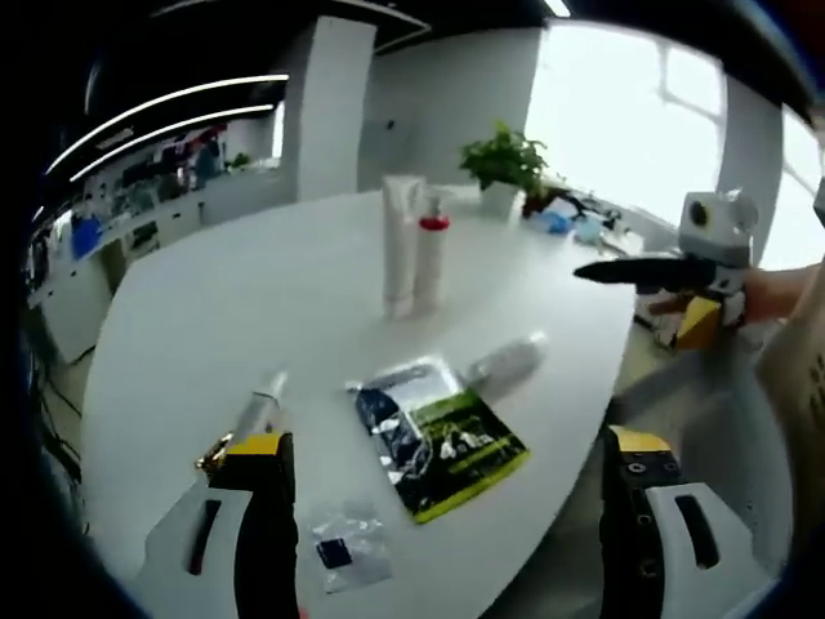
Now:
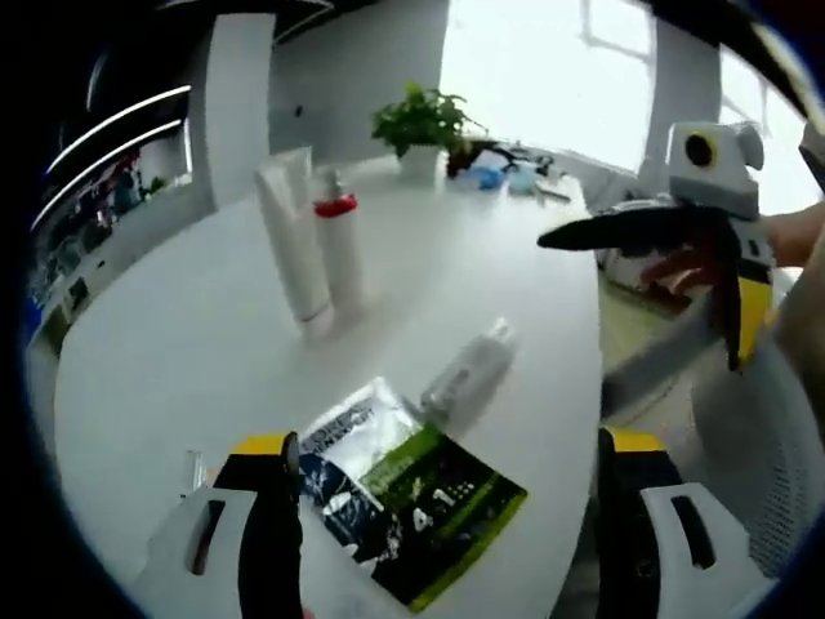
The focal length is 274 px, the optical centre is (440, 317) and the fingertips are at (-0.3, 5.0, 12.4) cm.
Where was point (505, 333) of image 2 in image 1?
[542, 341]
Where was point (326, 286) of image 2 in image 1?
[412, 281]
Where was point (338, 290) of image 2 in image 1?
[420, 285]
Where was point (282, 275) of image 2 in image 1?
[386, 263]
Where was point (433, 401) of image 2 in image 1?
[478, 371]
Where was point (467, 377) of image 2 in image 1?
[505, 363]
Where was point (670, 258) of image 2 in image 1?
[674, 298]
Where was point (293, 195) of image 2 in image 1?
[408, 208]
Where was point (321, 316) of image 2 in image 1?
[403, 301]
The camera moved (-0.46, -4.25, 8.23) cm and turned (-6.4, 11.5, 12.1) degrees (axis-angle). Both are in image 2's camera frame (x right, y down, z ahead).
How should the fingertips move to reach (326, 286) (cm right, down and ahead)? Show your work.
Match in image 1: (412, 281)
Lens distortion: small
Corrected for the turn = (412, 281) rotated by (6.4, -11.5, -12.1) degrees = (343, 260)
Disparity in y = 260 − 286 = -26 px
Pixels from centre = 260 − 317 = -57 px
Depth = (focal length × move down − pixels from centre × move ahead) ÷ disparity = (274 × (-4.25) − (-57) × 8.23) ÷ (-26) = (-1164.5 − (-469.11)) ÷ (-26) = -695.39 ÷ (-26) = 26.7 cm
Right of the camera ≈ -11.8 cm
Down from the camera ≈ -3.2 cm
Offset = (right, down, depth) − fingertips = (-11.8, -3.2, 26.7) − (-0.3, 5.0, 12.4) = (-11.5, -8.2, 14.3) cm
Between the fingers? no
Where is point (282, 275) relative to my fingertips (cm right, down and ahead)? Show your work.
Match in image 1: (386, 263)
Lens distortion: too large to triangulate
Estimated depth ≈ 21.1 cm
Right of the camera ≈ -13.9 cm
Down from the camera ≈ -3.7 cm
Offset = (right, down, depth) − fingertips = (-13.9, -3.7, 21.1) − (-0.3, 5.0, 12.4) = (-13.6, -8.7, 8.7) cm
Between the fingers? no
